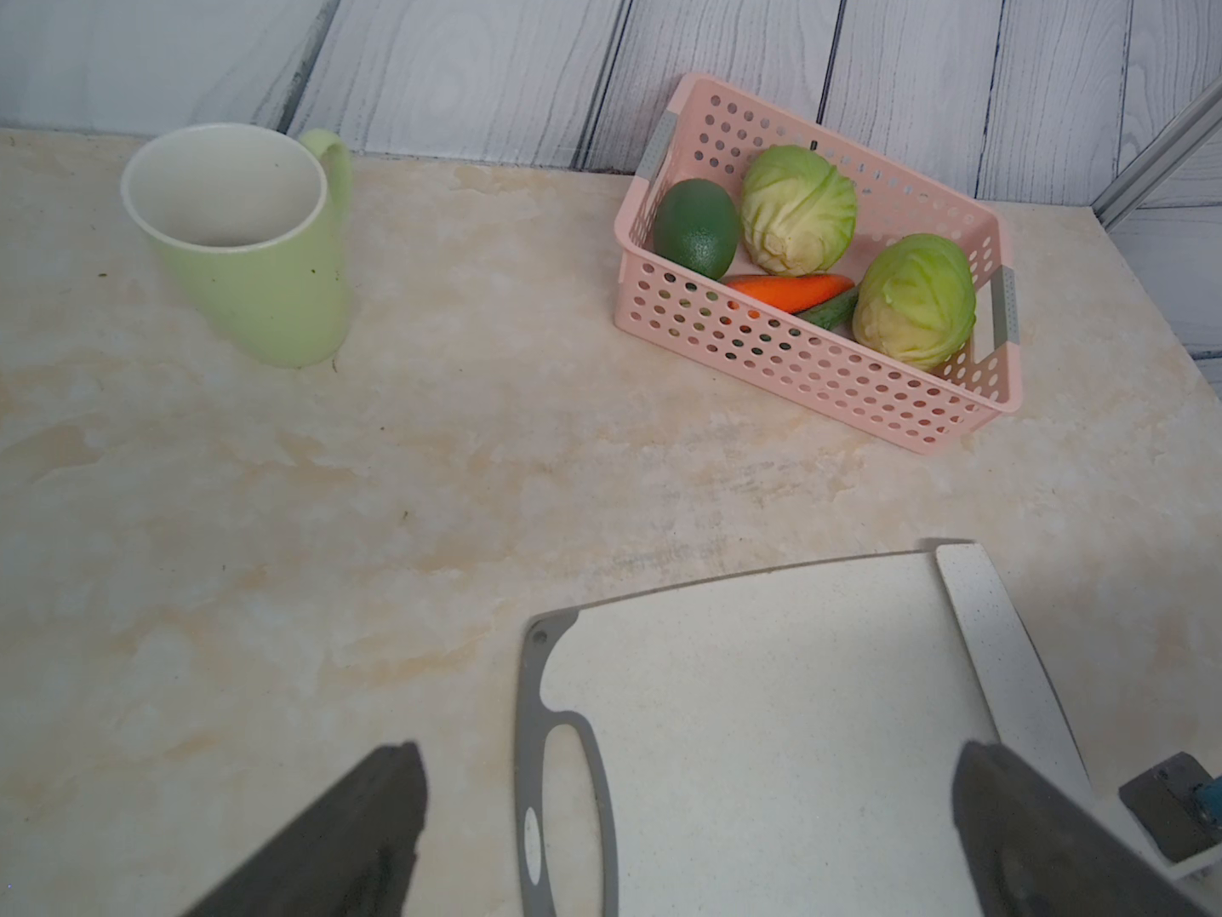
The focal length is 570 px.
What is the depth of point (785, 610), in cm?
35.1
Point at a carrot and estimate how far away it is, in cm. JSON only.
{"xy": [809, 287], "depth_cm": 45.4}
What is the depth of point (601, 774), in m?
0.286
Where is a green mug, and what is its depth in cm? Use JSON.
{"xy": [236, 198], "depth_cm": 29.8}
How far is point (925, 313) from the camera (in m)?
0.408
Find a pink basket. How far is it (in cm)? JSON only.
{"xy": [718, 127], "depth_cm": 46.6}
